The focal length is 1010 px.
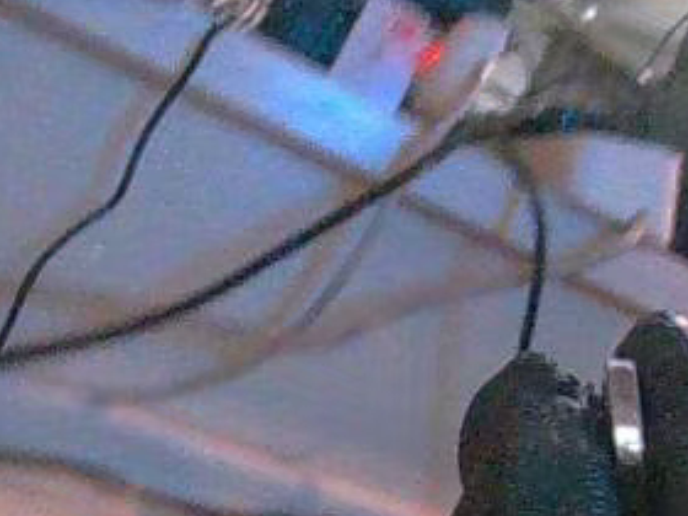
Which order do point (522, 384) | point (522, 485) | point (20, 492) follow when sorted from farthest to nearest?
point (20, 492) → point (522, 384) → point (522, 485)

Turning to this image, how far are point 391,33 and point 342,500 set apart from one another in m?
0.262

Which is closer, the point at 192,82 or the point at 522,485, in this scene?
the point at 522,485

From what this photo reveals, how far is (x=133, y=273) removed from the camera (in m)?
0.509

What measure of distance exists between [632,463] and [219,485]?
1.566ft

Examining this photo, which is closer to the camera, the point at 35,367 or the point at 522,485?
the point at 522,485

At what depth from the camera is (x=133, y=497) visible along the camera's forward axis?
0.519 metres

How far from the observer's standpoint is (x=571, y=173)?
1.728 feet

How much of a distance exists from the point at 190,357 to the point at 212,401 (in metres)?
0.027

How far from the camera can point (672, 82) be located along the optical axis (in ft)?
2.538

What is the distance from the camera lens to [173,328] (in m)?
0.520

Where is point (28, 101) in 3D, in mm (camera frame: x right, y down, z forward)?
(-140, -69, 490)

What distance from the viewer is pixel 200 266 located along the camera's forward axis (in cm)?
51.5

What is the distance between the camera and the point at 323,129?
51.1 centimetres

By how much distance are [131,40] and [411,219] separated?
160mm

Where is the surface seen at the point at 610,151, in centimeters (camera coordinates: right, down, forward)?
(14.3, -5.7, 52.3)

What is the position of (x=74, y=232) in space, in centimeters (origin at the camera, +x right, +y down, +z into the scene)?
(-12.2, -1.0, 49.6)

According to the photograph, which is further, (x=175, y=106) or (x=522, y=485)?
(x=175, y=106)

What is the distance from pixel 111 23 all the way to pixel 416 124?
5.94 inches

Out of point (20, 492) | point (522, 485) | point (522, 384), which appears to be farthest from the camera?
point (20, 492)

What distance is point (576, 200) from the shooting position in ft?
1.728

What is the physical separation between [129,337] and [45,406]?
7.4cm

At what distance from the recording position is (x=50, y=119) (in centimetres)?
49.2
